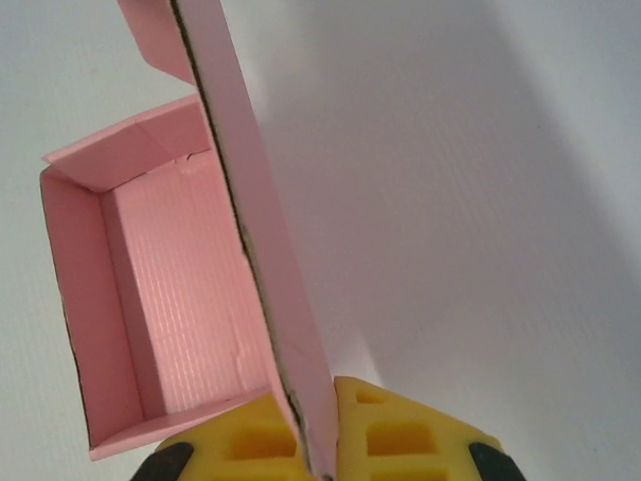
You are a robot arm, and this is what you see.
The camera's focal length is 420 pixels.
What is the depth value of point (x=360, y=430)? 6.9 cm.
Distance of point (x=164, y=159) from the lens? 24.1 cm.
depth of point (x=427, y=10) 24.2 cm.
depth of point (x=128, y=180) 24.7 cm.
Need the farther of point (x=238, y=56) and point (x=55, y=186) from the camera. Point (x=238, y=56).
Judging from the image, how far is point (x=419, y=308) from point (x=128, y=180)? 18.3 cm.
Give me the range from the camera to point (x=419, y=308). 20.8 cm.
